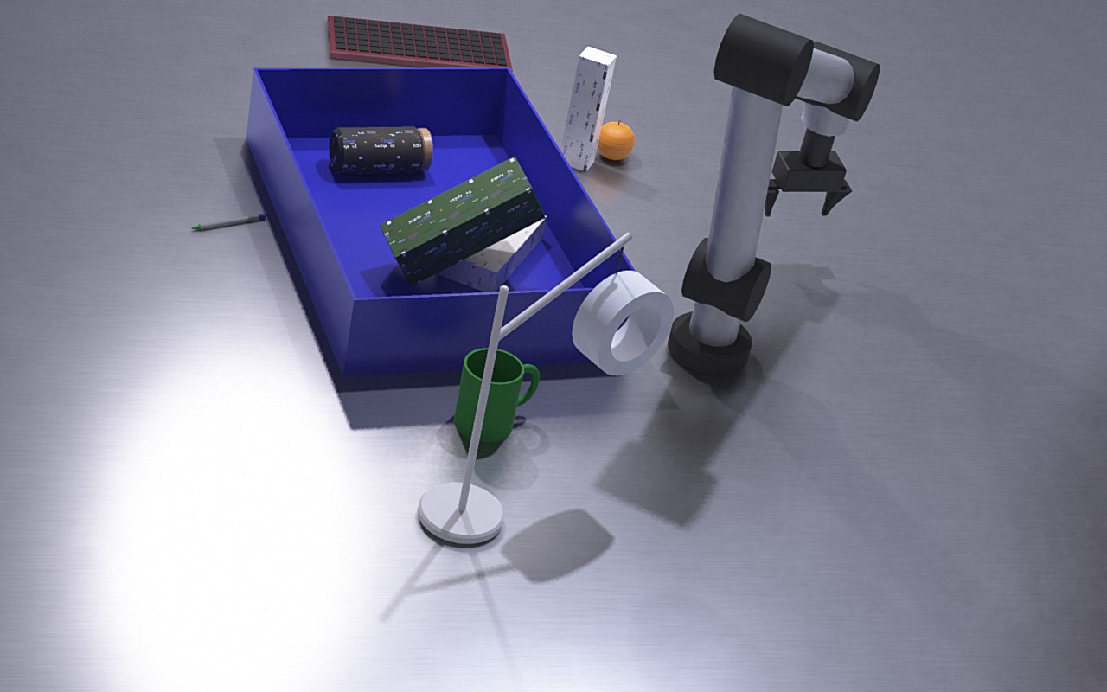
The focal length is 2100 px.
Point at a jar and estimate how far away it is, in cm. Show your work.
Location: (380, 150)
Opposite edges: (329, 151), (432, 149)
Apparent span = √((432 − 329)² + (151 − 149)²) = 103 px
True span ≈ 15.4 cm
Distance = focal length × true span ÷ apparent span = 2100 × 15.4 ÷ 103 = 314.0 cm
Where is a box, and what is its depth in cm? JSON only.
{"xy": [587, 107], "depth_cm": 319.5}
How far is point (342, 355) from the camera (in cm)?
270.7
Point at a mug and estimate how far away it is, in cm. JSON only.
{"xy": [498, 395], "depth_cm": 260.7}
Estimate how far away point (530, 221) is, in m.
2.889
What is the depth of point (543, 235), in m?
3.072
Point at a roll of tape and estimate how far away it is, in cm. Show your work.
Location: (611, 312)
Opposite edges: (592, 360), (652, 285)
Apparent span = √((652 − 592)² + (360 − 285)²) = 96 px
True span ≈ 11.2 cm
Distance = focal length × true span ÷ apparent span = 2100 × 11.2 ÷ 96 = 245.0 cm
